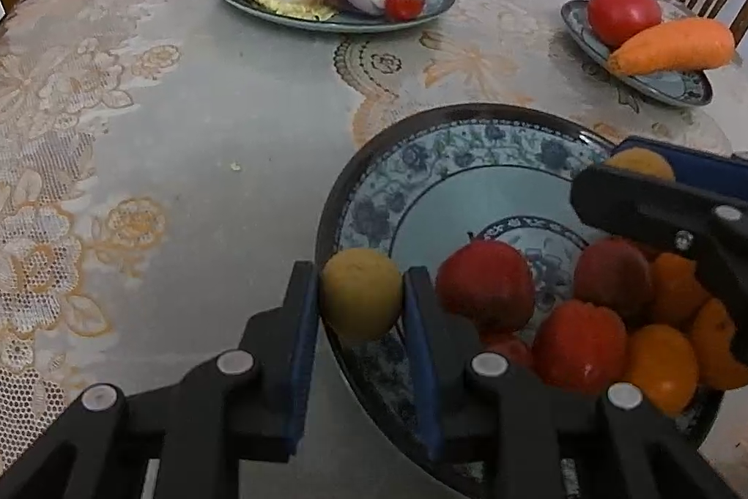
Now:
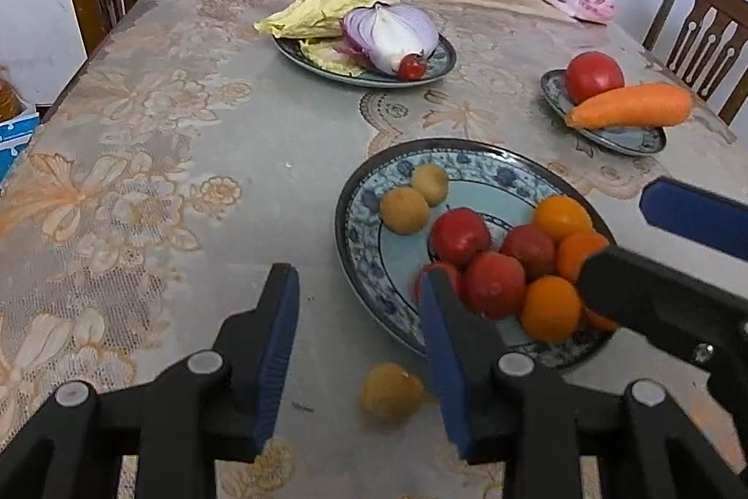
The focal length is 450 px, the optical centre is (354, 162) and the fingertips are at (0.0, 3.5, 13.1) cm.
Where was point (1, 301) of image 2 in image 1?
out of view
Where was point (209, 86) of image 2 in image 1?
[124, 56]
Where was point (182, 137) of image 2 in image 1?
[84, 138]
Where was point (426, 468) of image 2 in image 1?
out of view
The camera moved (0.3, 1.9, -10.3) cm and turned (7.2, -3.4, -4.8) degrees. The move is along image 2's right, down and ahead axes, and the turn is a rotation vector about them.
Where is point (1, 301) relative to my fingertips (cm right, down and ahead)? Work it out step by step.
Same point in image 1: out of view, so can't triangulate
Estimated depth ≈ 17.3 cm
Right of the camera ≈ -18.5 cm
Down from the camera ≈ 7.3 cm
From the fingertips = (right, down, depth) − fingertips = (-18.5, 7.3, 17.3) − (0.0, 3.5, 13.1) = (-18.5, 3.8, 4.2) cm
Is that point where the fingertips would close? no
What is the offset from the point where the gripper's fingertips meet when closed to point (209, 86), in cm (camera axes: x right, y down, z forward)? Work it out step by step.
Same point in image 1: (124, 56)
Lens distortion: too large to triangulate
Estimated depth ≈ 35.1 cm
Right of the camera ≈ -11.9 cm
Down from the camera ≈ -6.2 cm
From the fingertips = (right, down, depth) − fingertips = (-11.9, -6.2, 35.1) − (0.0, 3.5, 13.1) = (-11.9, -9.7, 22.0) cm
Is that point where the fingertips would close? no
